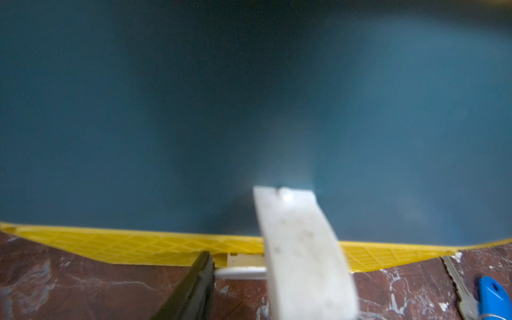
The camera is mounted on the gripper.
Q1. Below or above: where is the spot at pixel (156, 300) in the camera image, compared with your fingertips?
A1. below

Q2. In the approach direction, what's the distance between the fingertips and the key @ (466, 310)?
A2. 9 mm

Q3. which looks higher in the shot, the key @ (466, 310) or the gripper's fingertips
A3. the gripper's fingertips

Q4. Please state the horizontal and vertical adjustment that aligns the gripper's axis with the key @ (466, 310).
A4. 158 mm to the right / 66 mm down

